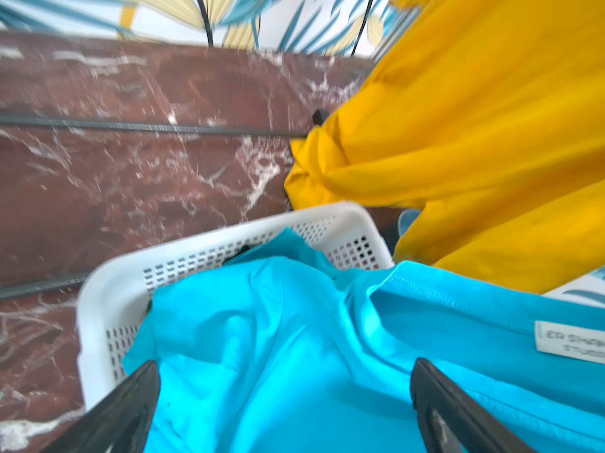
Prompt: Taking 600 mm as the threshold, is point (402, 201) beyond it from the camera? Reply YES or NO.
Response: NO.

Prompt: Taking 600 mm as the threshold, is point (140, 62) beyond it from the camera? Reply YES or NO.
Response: NO.

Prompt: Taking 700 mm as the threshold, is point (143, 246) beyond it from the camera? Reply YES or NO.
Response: NO.

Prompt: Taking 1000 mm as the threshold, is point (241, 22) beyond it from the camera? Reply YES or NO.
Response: NO.

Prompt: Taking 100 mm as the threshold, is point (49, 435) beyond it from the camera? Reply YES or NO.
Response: YES.

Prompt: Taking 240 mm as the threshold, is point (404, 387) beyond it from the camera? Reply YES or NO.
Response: NO.

